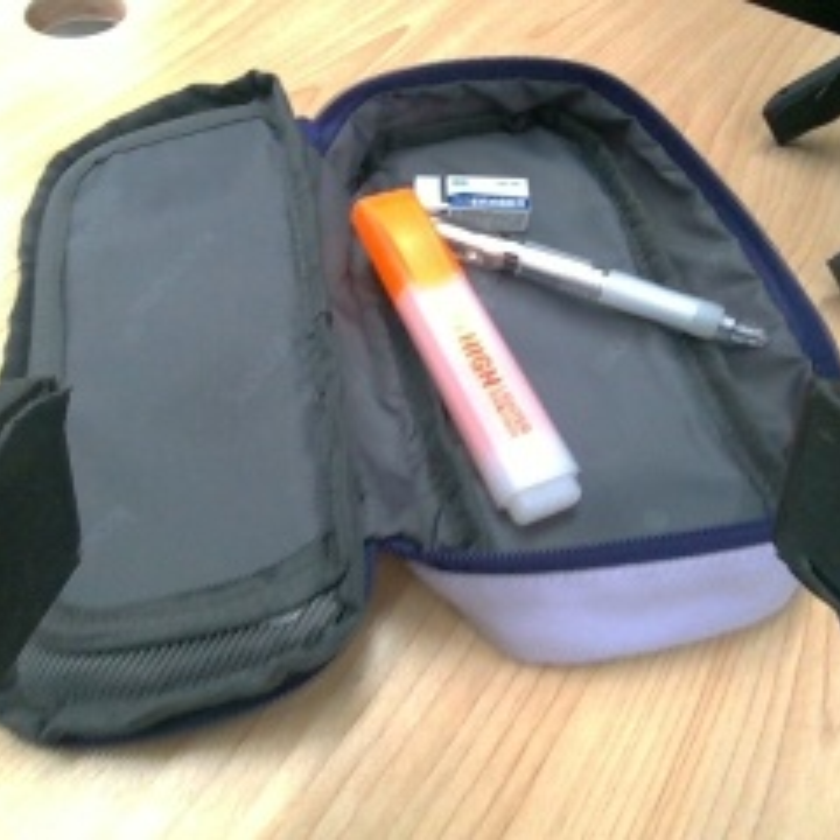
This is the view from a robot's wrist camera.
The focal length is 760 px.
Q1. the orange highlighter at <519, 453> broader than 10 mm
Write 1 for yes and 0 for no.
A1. 1

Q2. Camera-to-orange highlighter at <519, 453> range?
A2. 213 mm

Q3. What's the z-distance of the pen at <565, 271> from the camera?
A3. 258 mm

